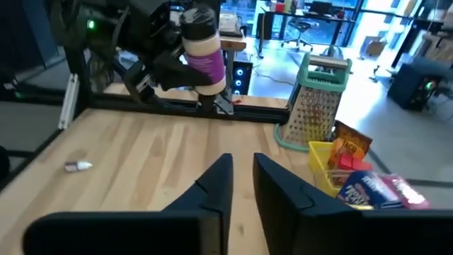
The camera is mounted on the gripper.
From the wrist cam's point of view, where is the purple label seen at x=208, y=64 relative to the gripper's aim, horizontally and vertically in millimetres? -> left: 34 millimeters, up: 25 millimeters
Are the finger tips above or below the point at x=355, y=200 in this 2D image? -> above
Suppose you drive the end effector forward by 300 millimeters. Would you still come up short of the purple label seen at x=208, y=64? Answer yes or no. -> no
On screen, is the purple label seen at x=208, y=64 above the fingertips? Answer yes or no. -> yes
